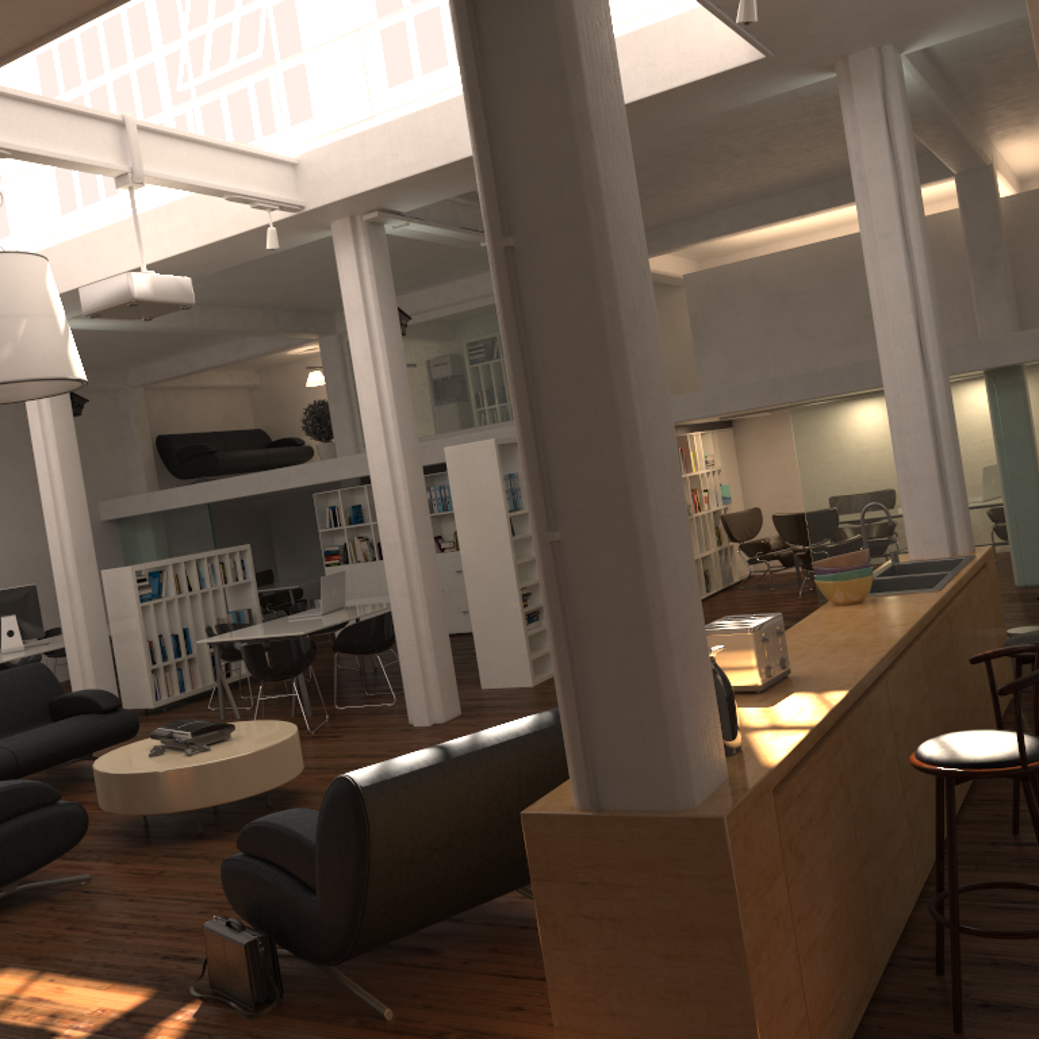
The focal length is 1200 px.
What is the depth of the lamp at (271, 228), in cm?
1073.6
